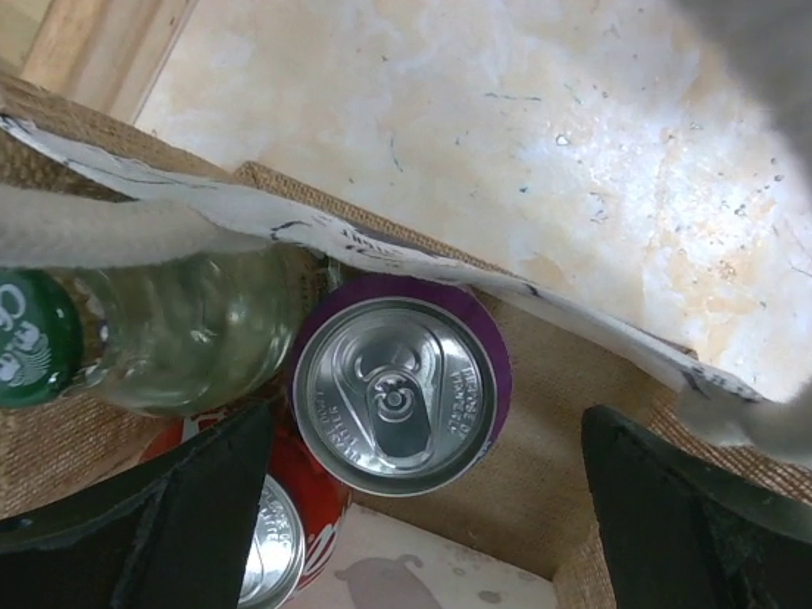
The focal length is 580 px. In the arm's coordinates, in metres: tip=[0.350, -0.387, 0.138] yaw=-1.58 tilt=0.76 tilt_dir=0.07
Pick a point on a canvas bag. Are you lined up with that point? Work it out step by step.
Canvas bag: pixel (525, 493)
Spot straight below the gripper: (428, 417)
Offset right in the picture ≈ 0.035 m
Offset up in the picture ≈ -0.064 m
Picture right, in the arm's axes = (cos(yaw), sin(yaw)) = (cos(-1.58), sin(-1.58)) = (-0.009, -1.000)
Picture up, in the arm's axes = (-sin(yaw), cos(yaw)) = (1.000, -0.009)
Move = offset right · picture right + offset up · picture up = 0.035 · (-0.009, -1.000) + (-0.064) · (1.000, -0.009) = (-0.064, -0.034) m
Target = tip + move = (0.350, -0.387) + (-0.064, -0.034) = (0.286, -0.421) m
Length of the move = √((-0.064)² + (-0.034)²) = 0.072 m
Lined up (within 0.02 m)? 0.072 ≥ 0.02, so no
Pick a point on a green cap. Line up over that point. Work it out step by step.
Green cap: pixel (12, 319)
Spot straight below the gripper: (428, 417)
Offset right in the picture ≈ -0.065 m
Offset up in the picture ≈ 0.030 m
Picture right, in the arm's axes = (cos(yaw), sin(yaw)) = (cos(-1.58), sin(-1.58)) = (-0.009, -1.000)
Picture up, in the arm's axes = (-sin(yaw), cos(yaw)) = (1.000, -0.009)
Move = offset right · picture right + offset up · picture up = -0.065 · (-0.009, -1.000) + 0.030 · (1.000, -0.009) = (0.031, 0.065) m
Target = tip + move = (0.350, -0.387) + (0.031, 0.065) = (0.381, -0.322) m
Length of the move = √(0.031² + 0.065²) = 0.072 m
Already lined up (within 0.02 m)? 0.072 ≥ 0.02, so no
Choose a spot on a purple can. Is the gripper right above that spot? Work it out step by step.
Purple can: pixel (402, 367)
Spot straight below the gripper: (428, 417)
Offset right in the picture ≈ -0.007 m
Offset up in the picture ≈ 0.014 m
Picture right, in the arm's axes = (cos(yaw), sin(yaw)) = (cos(-1.58), sin(-1.58)) = (-0.009, -1.000)
Picture up, in the arm's axes = (-sin(yaw), cos(yaw)) = (1.000, -0.009)
Move = offset right · picture right + offset up · picture up = -0.007 · (-0.009, -1.000) + 0.014 · (1.000, -0.009) = (0.014, 0.007) m
Target = tip + move = (0.350, -0.387) + (0.014, 0.007) = (0.364, -0.380) m
Length of the move = √(0.014² + 0.007²) = 0.016 m
Lined up (within 0.02 m)? 0.016 < 0.02, so yes
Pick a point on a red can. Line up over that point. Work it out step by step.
Red can: pixel (319, 496)
Spot straight below the gripper: (428, 417)
Offset right in the picture ≈ -0.033 m
Offset up in the picture ≈ -0.025 m
Picture right, in the arm's axes = (cos(yaw), sin(yaw)) = (cos(-1.58), sin(-1.58)) = (-0.009, -1.000)
Picture up, in the arm's axes = (-sin(yaw), cos(yaw)) = (1.000, -0.009)
Move = offset right · picture right + offset up · picture up = -0.033 · (-0.009, -1.000) + (-0.025) · (1.000, -0.009) = (-0.025, 0.033) m
Target = tip + move = (0.350, -0.387) + (-0.025, 0.033) = (0.325, -0.354) m
Length of the move = √((-0.025)² + 0.033²) = 0.041 m
Already lined up (within 0.02 m)? 0.041 ≥ 0.02, so no
